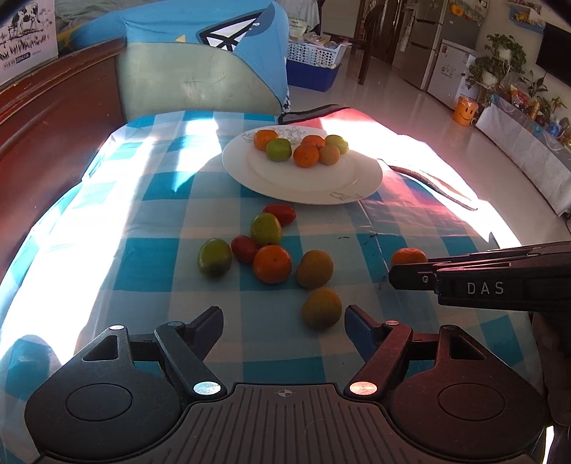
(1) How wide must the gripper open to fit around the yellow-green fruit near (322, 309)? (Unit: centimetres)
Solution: 3.1 cm
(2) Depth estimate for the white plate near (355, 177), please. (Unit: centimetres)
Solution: About 31.8 cm from the camera.
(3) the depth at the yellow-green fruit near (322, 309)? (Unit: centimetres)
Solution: Close to 18.3 cm.
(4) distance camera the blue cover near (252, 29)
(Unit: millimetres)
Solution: Approximately 333 mm.
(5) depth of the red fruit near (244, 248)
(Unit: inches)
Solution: The camera is 8.5 in from the red fruit near (244, 248).
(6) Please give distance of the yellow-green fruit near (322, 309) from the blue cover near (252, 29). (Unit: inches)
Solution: Somewhere around 17.3 in.
